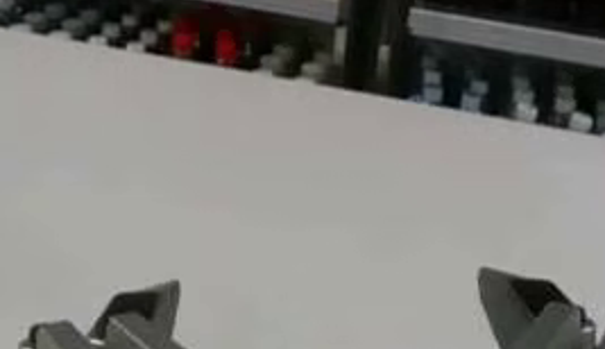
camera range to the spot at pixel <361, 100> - 0.618 m
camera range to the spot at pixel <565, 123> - 1.149 m
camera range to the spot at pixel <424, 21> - 1.065 m
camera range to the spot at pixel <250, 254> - 0.430 m
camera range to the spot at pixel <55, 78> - 0.604 m
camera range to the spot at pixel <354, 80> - 1.066 m
